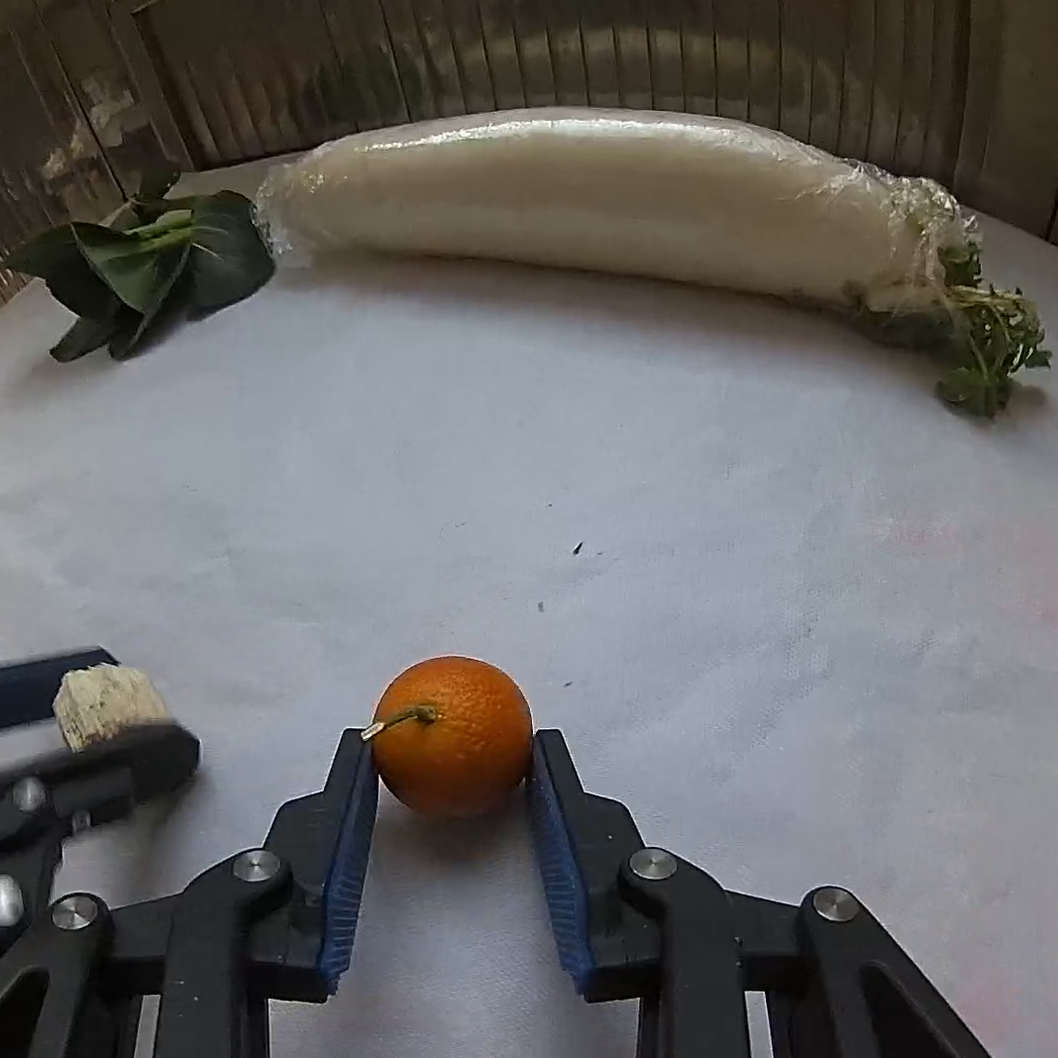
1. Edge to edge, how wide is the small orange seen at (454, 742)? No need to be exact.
Around 31 millimeters across.
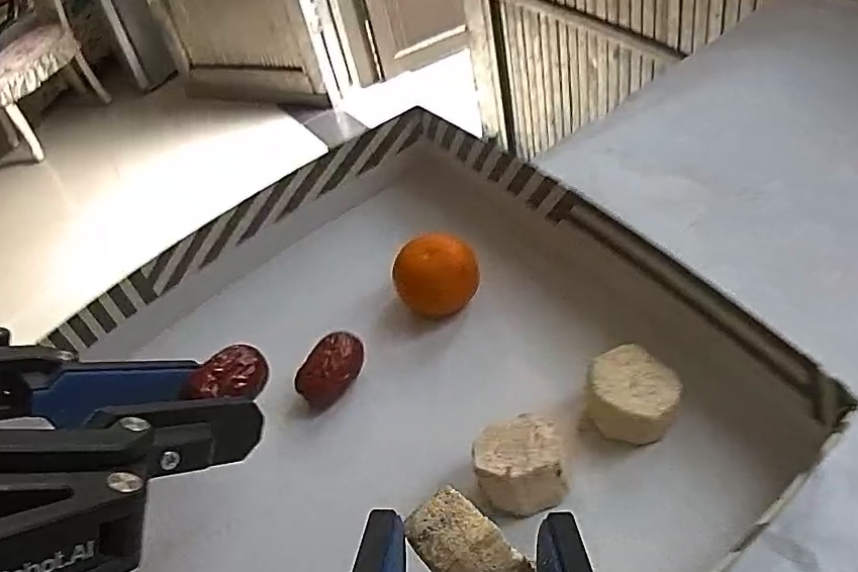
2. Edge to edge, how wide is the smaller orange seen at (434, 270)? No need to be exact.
Around 31 millimeters across.
